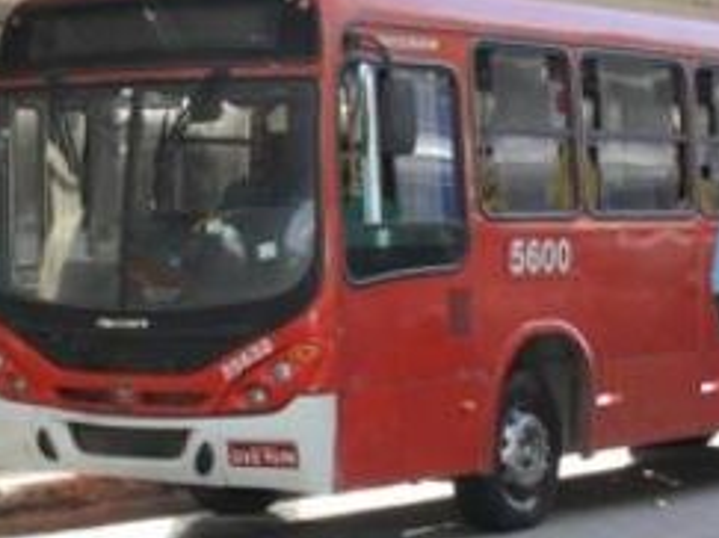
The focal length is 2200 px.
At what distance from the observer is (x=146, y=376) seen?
11690 millimetres

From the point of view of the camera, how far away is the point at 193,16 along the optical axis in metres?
11.9

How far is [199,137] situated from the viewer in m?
11.8

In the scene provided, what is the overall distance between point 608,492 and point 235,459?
4.61m

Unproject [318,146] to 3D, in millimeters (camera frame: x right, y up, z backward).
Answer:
(-217, 641, -11572)

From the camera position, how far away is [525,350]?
1309 cm

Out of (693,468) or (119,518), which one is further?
(693,468)

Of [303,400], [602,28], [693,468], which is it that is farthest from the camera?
[693,468]

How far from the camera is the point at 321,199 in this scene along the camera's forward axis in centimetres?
1156

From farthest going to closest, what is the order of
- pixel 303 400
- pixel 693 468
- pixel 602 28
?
pixel 693 468, pixel 602 28, pixel 303 400

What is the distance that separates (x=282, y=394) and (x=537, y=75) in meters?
3.04

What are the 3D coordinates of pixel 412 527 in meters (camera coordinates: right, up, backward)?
(0.31, -1.56, -13.52)

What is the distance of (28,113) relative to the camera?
12337mm

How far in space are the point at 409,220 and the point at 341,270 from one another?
27.4 inches

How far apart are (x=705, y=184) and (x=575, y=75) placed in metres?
1.81

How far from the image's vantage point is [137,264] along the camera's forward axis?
38.6 ft

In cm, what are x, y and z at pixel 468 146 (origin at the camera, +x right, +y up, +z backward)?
(62, 70, -1268)

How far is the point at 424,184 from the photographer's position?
1227 cm

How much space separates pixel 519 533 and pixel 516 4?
3125mm

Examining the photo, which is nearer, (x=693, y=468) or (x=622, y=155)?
(x=622, y=155)

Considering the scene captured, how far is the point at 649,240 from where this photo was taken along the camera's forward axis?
14327mm

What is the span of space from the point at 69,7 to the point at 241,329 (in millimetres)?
2203

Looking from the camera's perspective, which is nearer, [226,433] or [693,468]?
[226,433]
